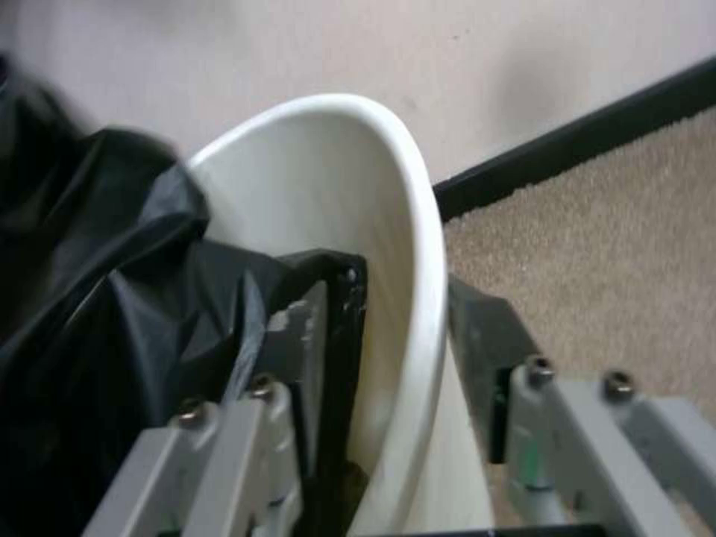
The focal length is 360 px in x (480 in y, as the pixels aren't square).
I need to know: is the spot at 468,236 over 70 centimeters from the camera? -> Nope.
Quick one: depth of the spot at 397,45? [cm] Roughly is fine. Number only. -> 41
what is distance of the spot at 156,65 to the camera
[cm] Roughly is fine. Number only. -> 38
